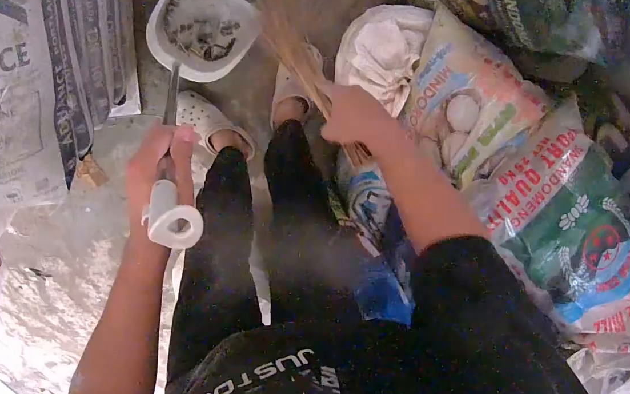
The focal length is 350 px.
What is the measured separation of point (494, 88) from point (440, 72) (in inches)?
4.52

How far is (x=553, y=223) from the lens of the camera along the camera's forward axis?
501 mm

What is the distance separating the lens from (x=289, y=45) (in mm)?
868

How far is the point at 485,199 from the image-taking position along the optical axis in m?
0.662

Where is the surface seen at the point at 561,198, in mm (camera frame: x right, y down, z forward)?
(416, 10, 486)

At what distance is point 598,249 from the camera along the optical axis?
0.458 m

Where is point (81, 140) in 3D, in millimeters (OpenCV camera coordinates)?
(-434, -98, 541)

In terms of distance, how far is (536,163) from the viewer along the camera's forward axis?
0.502m

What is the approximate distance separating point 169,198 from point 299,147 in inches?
26.60

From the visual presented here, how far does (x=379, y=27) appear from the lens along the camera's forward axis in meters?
0.684

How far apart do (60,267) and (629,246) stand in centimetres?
186.6

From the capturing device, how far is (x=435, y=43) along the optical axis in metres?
0.662

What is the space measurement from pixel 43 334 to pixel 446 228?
89.64 inches

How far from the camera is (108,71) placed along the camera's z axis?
0.620 metres

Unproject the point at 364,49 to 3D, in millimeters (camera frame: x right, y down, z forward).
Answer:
(109, -317, 708)

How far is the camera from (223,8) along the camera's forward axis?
0.784 meters

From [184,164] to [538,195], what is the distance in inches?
21.04
